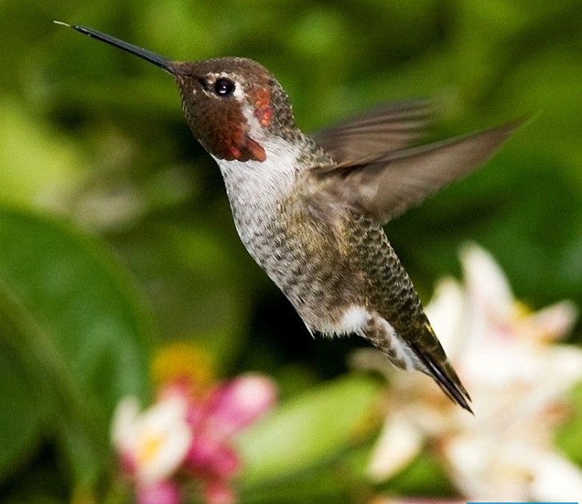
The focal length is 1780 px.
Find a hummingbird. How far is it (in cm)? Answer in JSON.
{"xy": [325, 201], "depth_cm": 28.5}
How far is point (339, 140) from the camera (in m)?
0.33
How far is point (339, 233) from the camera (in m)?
0.29
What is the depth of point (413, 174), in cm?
29.1
